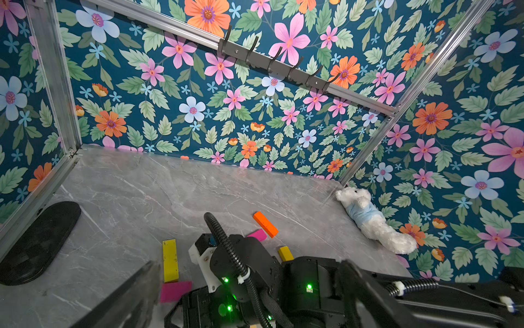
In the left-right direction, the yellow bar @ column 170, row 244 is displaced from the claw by 20 centimeters to the left.
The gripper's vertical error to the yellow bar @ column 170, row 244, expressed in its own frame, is 27 centimeters down.
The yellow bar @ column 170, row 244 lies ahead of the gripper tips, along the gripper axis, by 25 centimeters.
